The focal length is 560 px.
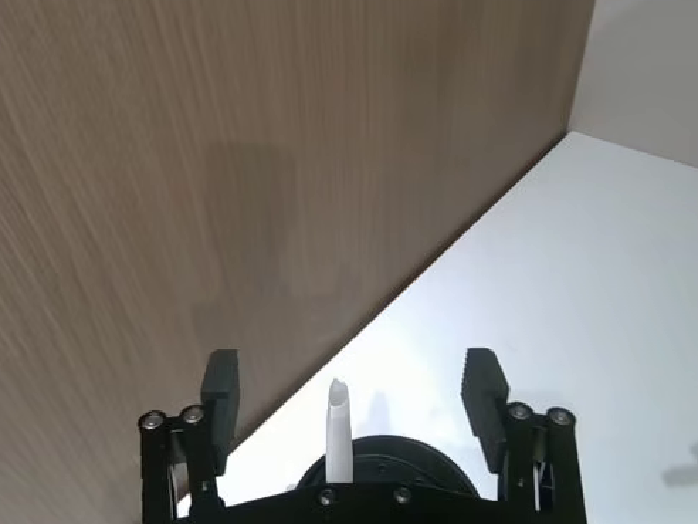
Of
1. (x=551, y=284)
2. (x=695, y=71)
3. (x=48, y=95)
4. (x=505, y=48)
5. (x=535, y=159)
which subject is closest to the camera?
(x=48, y=95)

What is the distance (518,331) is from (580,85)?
33.8 centimetres

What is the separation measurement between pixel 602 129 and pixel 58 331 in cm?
61.7

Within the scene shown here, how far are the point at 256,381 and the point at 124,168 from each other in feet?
0.638

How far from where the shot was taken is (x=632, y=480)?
1.184ft

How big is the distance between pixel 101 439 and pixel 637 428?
344mm

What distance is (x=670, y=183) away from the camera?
59.9 cm

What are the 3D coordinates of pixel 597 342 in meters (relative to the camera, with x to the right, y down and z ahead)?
(0.196, 0.064, 0.444)

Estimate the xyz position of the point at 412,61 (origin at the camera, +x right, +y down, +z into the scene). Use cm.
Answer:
(4.1, -13.1, 36.4)

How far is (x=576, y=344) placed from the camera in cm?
44.4

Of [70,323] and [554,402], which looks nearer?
[70,323]

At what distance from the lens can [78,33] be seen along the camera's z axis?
196mm

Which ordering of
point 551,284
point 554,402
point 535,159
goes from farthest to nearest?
point 535,159, point 551,284, point 554,402

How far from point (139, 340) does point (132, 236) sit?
6.0cm

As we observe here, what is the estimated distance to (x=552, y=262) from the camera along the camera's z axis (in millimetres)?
515

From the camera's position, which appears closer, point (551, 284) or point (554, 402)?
point (554, 402)

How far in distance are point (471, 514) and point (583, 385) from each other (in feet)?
1.044

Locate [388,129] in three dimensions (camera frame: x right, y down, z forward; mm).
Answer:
(26, -89, 378)

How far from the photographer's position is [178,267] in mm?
283

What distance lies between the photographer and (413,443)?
267 mm

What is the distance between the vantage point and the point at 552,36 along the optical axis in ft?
1.717

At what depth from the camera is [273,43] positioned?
0.269 m
